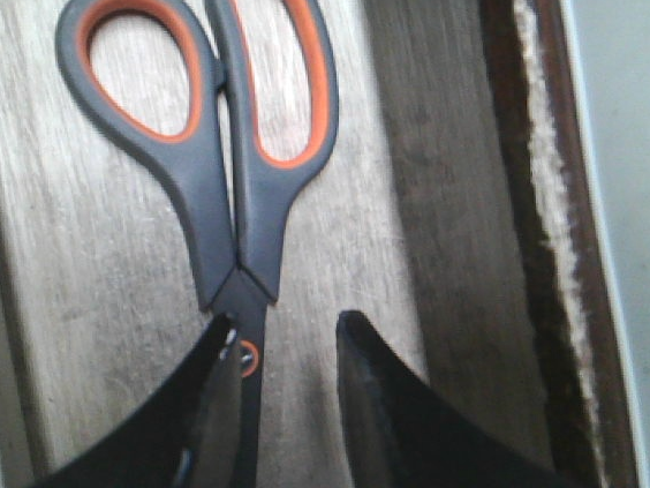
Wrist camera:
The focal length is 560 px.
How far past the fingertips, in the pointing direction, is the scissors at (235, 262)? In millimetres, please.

48 millimetres forward.

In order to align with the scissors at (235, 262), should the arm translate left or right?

Should be left.

